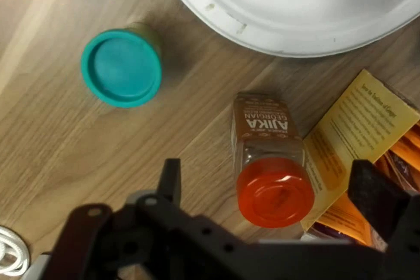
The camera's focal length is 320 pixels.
The width of the teal-lidded container located at 122,68 is 5.1 cm.
The camera is separated from the teal-lidded container located at 122,68 by 20.2 cm.
